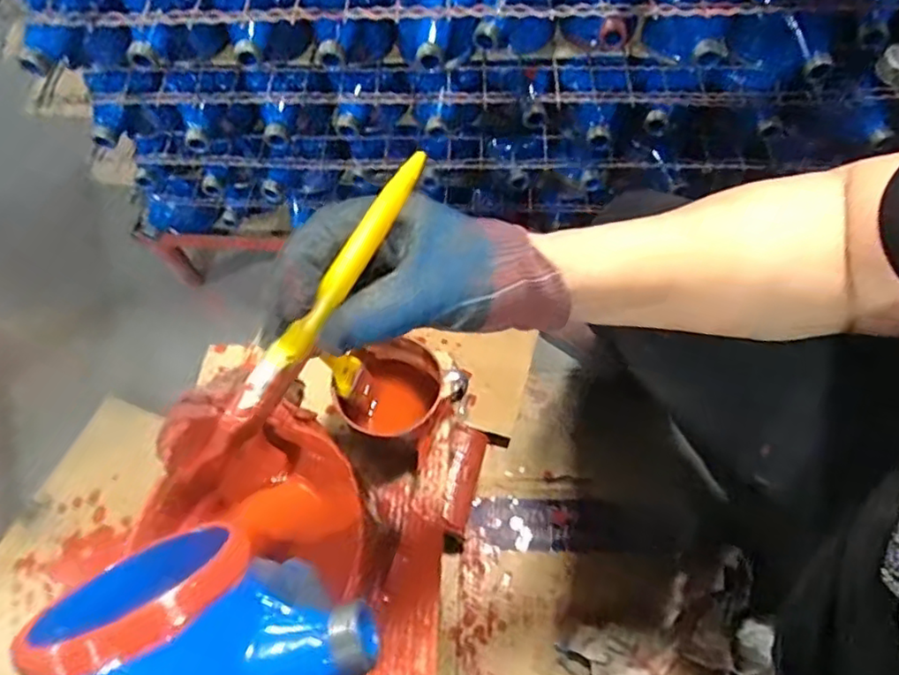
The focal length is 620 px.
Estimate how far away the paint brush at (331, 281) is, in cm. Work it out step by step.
Edge pixels: (426, 156), (228, 433)
Real span across the view ≈ 15.5 cm
Span in pixels = sqrt((426 - 228)^2 + (433 - 156)^2) = 340 px
Distance = focal length * real span / span in pixels = 620 * 15.5 / 340 = 28.3 cm
